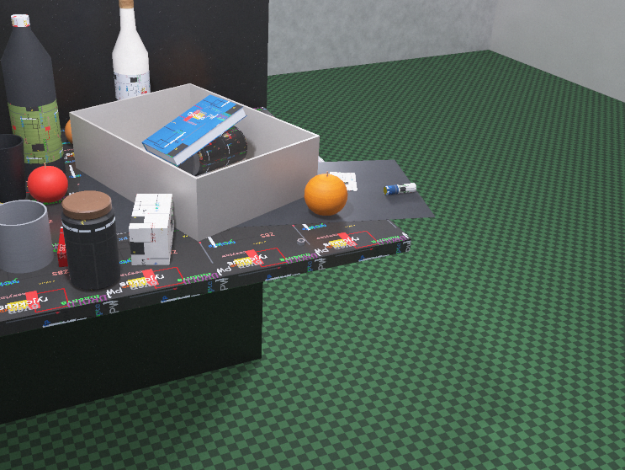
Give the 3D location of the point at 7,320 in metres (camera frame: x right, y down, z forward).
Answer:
(-0.440, 0.123, 1.035)

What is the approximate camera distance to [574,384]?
2.254 meters

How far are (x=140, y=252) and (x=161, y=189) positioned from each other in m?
0.160

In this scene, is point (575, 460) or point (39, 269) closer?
point (39, 269)

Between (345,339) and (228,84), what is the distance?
38.93 inches

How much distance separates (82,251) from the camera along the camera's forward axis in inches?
41.92

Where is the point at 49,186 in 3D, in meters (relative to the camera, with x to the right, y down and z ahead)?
(-0.479, -0.088, 1.308)

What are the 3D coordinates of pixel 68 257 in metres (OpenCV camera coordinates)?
(-0.369, 0.034, 1.086)

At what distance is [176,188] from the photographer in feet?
4.079

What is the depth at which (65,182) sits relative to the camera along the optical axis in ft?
4.372

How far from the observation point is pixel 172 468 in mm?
1879

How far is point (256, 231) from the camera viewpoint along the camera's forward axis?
1294 millimetres

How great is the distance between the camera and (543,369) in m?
2.311

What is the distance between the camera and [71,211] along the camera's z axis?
3.405 feet

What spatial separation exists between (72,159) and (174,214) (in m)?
0.377

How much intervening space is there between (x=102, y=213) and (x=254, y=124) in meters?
0.527

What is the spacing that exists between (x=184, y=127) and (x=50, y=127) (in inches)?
9.95

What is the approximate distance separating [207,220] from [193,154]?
185 millimetres

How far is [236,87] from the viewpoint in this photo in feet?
5.938
